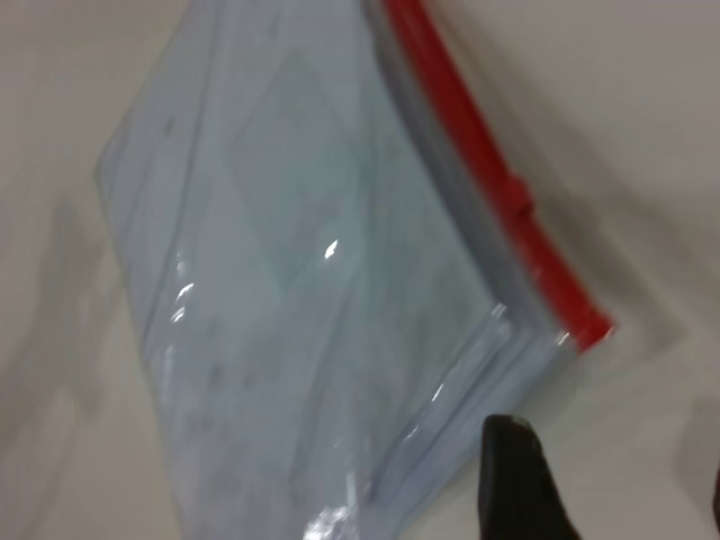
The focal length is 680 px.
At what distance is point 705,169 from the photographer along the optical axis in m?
0.18

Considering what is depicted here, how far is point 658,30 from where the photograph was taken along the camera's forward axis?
192 millimetres

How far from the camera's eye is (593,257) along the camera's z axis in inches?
7.77

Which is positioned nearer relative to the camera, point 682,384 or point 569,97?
point 682,384

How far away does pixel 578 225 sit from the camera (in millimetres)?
201

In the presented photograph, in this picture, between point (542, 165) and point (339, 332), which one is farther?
point (339, 332)

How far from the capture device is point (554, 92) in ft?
0.70

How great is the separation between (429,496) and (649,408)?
0.08 metres

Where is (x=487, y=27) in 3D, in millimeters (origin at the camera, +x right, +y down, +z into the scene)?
(46, -85, 235)

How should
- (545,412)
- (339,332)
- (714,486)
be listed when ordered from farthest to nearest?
(339,332)
(545,412)
(714,486)

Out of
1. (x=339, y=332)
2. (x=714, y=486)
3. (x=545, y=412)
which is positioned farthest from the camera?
(x=339, y=332)

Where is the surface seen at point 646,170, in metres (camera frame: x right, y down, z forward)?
(0.080, -0.029, 0.189)

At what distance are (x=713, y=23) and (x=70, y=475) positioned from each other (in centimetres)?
41.5

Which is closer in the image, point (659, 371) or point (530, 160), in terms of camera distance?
point (659, 371)

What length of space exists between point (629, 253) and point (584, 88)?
5.3 centimetres

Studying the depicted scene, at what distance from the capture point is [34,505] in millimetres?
463

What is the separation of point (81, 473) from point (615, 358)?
1.132 feet

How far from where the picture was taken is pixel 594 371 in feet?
0.63

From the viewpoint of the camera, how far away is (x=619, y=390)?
0.611 feet

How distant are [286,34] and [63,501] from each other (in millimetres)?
317

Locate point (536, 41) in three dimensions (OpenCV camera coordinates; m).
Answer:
(0.058, -0.075, 0.220)

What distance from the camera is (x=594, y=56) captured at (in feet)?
0.67

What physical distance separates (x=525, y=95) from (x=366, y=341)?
102mm
